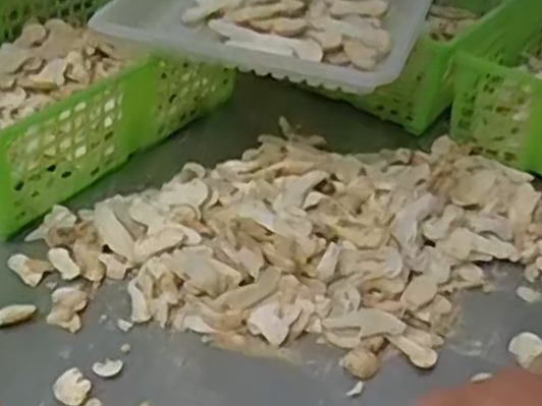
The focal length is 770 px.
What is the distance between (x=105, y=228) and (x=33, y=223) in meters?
0.074

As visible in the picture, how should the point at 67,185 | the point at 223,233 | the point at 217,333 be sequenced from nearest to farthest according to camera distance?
1. the point at 217,333
2. the point at 223,233
3. the point at 67,185

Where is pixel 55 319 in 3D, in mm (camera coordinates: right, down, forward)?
(-156, 84, 552)

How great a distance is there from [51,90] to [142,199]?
6.43 inches

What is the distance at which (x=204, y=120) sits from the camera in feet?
2.555

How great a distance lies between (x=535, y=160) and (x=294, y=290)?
312 mm

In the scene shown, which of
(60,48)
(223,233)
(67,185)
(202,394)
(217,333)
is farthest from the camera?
(60,48)

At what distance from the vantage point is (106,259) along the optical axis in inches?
23.70

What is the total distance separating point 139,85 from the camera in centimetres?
67.2

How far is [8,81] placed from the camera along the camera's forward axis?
0.736 m

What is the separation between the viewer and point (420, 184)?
0.695 metres

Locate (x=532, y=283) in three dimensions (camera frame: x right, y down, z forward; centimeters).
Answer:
(21.1, 6.5, 62.3)

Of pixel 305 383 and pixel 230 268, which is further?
pixel 230 268

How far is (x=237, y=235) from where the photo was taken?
23.83 inches

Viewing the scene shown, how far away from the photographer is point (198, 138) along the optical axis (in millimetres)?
769

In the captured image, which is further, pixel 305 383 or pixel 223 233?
pixel 223 233

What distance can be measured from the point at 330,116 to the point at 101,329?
37.4 centimetres

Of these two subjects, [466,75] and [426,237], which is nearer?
[426,237]

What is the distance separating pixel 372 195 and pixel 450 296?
0.358 ft

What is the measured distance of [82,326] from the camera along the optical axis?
21.77 inches

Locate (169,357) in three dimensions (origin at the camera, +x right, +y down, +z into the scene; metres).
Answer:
(-0.070, 0.107, 0.527)

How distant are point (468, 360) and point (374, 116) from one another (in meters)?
0.332

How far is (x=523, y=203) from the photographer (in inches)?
27.22
